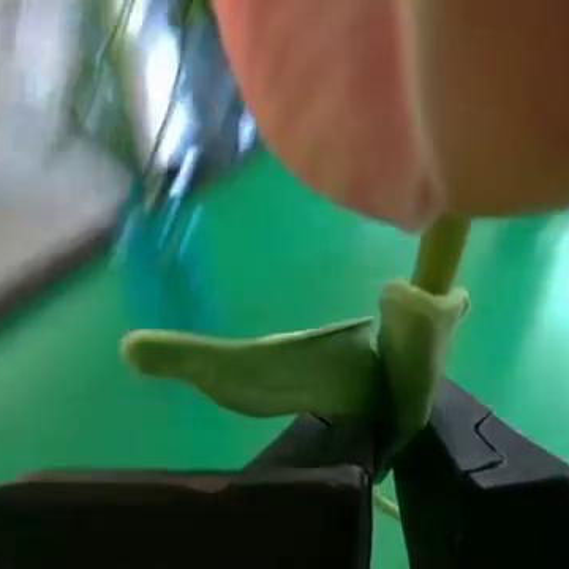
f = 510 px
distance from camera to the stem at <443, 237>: 8cm
